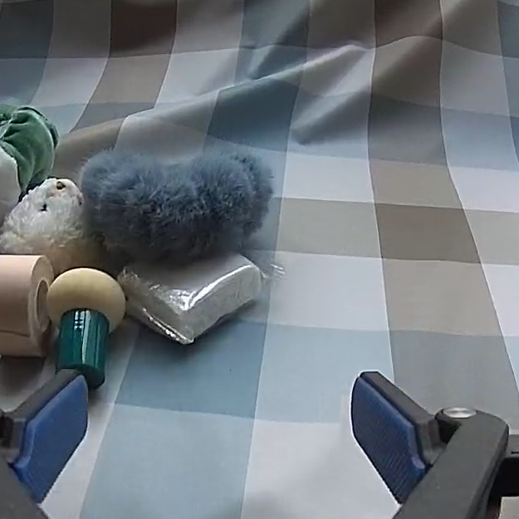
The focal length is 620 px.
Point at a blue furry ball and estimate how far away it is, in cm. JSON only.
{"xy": [179, 203], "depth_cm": 29.2}
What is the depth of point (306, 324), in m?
0.306
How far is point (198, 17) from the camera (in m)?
0.541
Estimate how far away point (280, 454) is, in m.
0.242
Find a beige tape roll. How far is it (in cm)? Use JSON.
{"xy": [15, 303], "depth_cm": 26.1}
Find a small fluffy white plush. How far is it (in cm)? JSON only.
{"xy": [51, 216], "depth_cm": 31.8}
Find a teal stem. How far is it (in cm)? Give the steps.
Pixel: (84, 324)
Endpoints: (56, 345), (107, 351)
Size in pixels = √((107 − 56)² + (351 − 345)²) = 51 px
Physical size ≈ 2.3 cm
Distance from the camera = focal length × physical size ÷ size in pixels = 620 × 2.3 ÷ 51 = 28.0 cm
